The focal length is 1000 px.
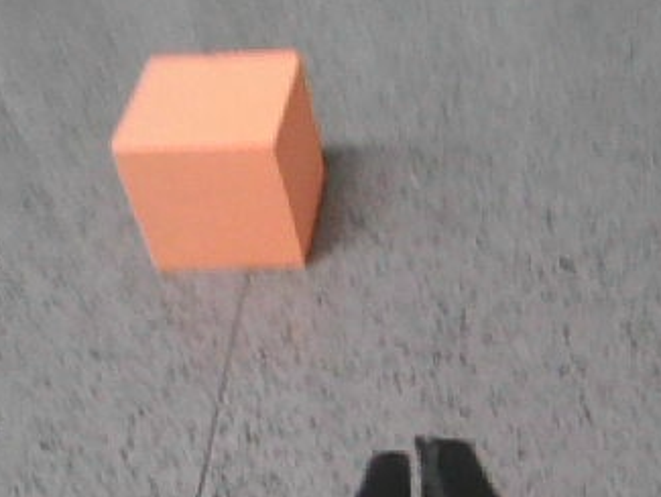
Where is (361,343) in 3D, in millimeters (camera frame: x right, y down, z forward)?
(11, 34, 362)

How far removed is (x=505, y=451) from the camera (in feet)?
1.046

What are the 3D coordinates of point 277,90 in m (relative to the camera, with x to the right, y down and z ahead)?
(-0.020, -0.060, 0.382)

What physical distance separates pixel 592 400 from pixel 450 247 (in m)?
0.091

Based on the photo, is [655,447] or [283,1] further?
[283,1]

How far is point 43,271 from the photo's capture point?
0.416 m

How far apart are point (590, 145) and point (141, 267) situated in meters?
0.196

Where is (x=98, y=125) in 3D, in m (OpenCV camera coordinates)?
(-0.110, -0.059, 0.490)

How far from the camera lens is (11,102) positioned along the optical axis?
513 millimetres

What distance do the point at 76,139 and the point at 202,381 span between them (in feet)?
0.571

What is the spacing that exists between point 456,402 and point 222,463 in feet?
0.262

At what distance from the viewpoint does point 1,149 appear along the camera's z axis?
0.484 metres

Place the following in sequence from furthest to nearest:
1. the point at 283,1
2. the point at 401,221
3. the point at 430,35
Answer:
the point at 283,1, the point at 430,35, the point at 401,221

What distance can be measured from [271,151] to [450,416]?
11.2 centimetres

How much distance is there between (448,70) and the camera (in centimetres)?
48.4

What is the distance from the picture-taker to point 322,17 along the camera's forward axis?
1.763 ft

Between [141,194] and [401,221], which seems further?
[401,221]

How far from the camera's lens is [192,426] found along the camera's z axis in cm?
34.6

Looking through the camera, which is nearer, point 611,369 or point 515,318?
point 611,369

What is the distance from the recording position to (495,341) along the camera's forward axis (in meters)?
0.353

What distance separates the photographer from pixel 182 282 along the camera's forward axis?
401mm

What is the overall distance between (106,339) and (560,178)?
0.192 m

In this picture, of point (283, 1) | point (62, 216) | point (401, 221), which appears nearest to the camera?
point (401, 221)
